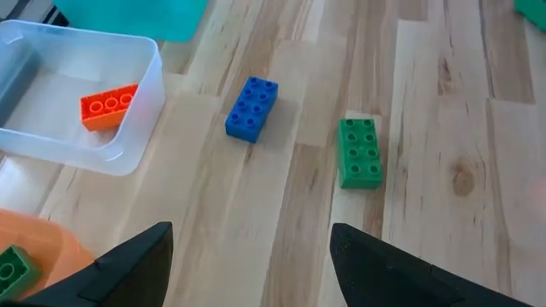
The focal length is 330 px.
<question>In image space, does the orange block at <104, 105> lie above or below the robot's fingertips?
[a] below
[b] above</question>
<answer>b</answer>
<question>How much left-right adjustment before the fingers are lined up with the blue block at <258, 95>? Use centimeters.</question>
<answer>1.8 cm to the right</answer>
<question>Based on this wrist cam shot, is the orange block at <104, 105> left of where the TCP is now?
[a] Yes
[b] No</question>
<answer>a</answer>
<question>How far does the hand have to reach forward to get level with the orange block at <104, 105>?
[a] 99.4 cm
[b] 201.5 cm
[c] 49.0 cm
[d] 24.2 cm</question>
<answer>d</answer>
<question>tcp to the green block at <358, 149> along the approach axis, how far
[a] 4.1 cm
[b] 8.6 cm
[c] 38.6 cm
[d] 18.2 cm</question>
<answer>d</answer>
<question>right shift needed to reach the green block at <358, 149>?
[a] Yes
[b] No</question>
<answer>a</answer>
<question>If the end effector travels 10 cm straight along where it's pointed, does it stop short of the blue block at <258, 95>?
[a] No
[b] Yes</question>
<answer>b</answer>
